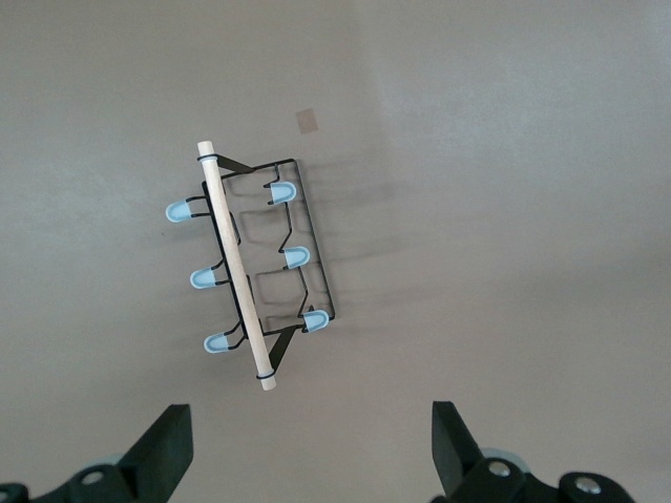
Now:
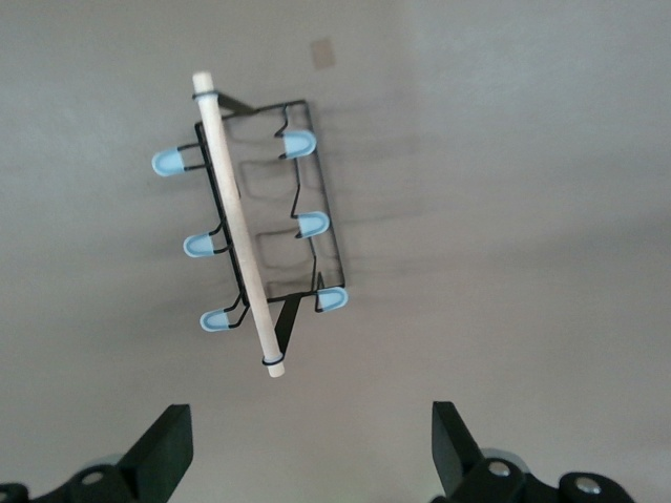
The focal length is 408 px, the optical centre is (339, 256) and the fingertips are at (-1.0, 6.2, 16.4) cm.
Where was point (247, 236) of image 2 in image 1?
[241, 267]
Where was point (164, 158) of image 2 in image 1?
[175, 208]
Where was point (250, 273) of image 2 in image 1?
[244, 298]
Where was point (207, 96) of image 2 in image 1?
[208, 158]
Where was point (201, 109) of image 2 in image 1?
[204, 168]
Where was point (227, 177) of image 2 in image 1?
[224, 220]
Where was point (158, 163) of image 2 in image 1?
[170, 212]
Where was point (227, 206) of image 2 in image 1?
[225, 243]
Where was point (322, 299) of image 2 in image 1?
[308, 321]
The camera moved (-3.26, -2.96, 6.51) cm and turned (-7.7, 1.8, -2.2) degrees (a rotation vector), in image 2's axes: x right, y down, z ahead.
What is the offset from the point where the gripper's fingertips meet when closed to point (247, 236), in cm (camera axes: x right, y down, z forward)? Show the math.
Match in image 1: (241, 267)
Lens distortion: small
Without the rotation = (241, 267) rotated by (7.7, -1.8, 2.2) degrees = (227, 208)
Parallax in y = 208 - 236 = -28 px
Pixels from centre = 208 - 256 = -48 px
Depth = (focal length * move down - pixels from centre * move ahead) / parallax = (408 * (-2.96) - (-48) * 6.51) / (-28) = (-1207.68 - (-312.48)) / (-28) = -895.2 / (-28) = 32.0 cm
Right of the camera = (x - centre x) * depth / focal length = (247 - 339) * 32.0 / 408 = -7.2 cm
Down from the camera = (y - centre y) * depth / focal length = (236 - 256) * 32.0 / 408 = -1.6 cm
Offset = (right, down, depth) - fingertips = (-7.2, -1.6, 32.0) - (-1.0, 6.2, 16.4) = (-6.2, -7.8, 15.6) cm
If I closed now, would that point be between the fingertips? no
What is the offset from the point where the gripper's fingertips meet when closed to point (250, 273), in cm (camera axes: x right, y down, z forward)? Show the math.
Match in image 1: (244, 298)
Lens distortion: small
Without the rotation = (244, 298) rotated by (7.7, -1.8, 2.2) degrees = (230, 239)
Parallax in y = 239 - 273 = -34 px
Pixels from centre = 239 - 256 = -17 px
Depth = (focal length * move down - pixels from centre * move ahead) / parallax = (408 * (-2.96) - (-17) * 6.51) / (-34) = (-1207.68 - (-110.67)) / (-34) = -1097.01 / (-34) = 32.3 cm
Right of the camera = (x - centre x) * depth / focal length = (250 - 339) * 32.3 / 408 = -7.0 cm
Down from the camera = (y - centre y) * depth / focal length = (273 - 256) * 32.3 / 408 = 1.3 cm
Offset = (right, down, depth) - fingertips = (-7.0, 1.3, 32.3) - (-1.0, 6.2, 16.4) = (-6.0, -4.9, 15.9) cm
If I closed now, would that point be between the fingertips? no
